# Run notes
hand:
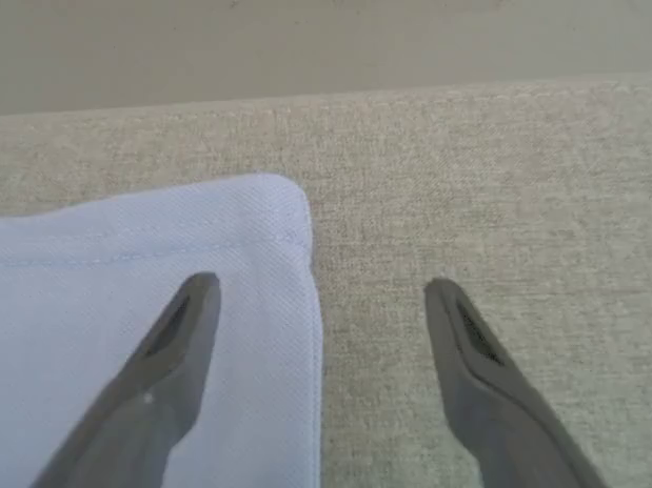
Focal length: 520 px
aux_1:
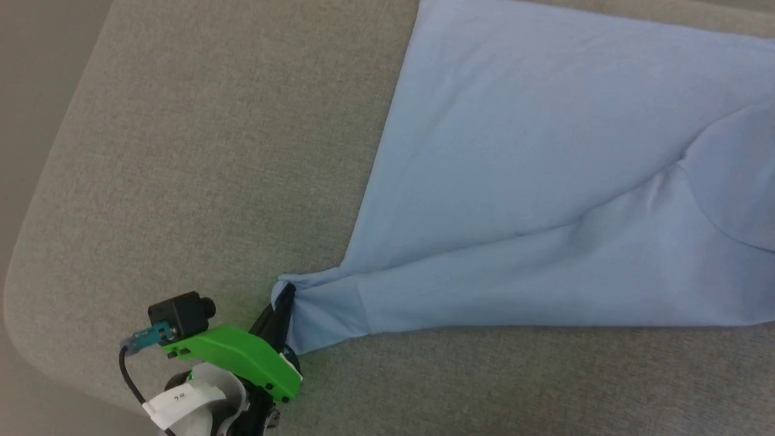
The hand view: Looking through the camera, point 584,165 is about 5.8in away.
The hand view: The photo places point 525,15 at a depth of 25.0in.
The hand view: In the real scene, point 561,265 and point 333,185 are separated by 2.5in, point to point.
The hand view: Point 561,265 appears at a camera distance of 5.3in.
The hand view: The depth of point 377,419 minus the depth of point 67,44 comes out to -20.2in.
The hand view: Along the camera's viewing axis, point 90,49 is 25.0in out.
